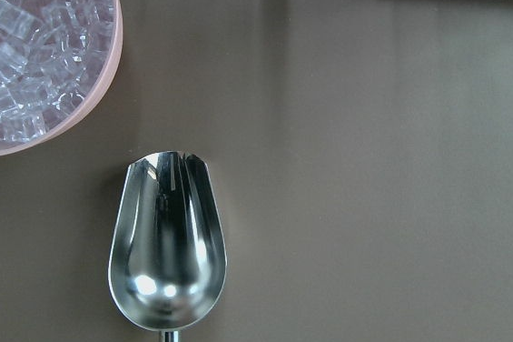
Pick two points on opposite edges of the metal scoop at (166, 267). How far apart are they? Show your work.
Physical size ≈ 14.6 cm
Edges: (158, 330), (183, 153)
Apparent size = √((183 - 158)² + (330 - 153)²) = 179 px
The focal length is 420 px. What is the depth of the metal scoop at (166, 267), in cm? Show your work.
Distance = focal length × physical size / apparent size = 420 × 14.6 / 179 = 34.3 cm
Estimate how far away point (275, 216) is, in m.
0.384
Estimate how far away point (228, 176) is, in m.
0.387
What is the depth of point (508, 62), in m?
0.391
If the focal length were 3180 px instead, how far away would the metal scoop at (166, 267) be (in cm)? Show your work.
Distance = focal length × physical size / apparent size = 3180 × 14.6 / 179 = 259.4 cm
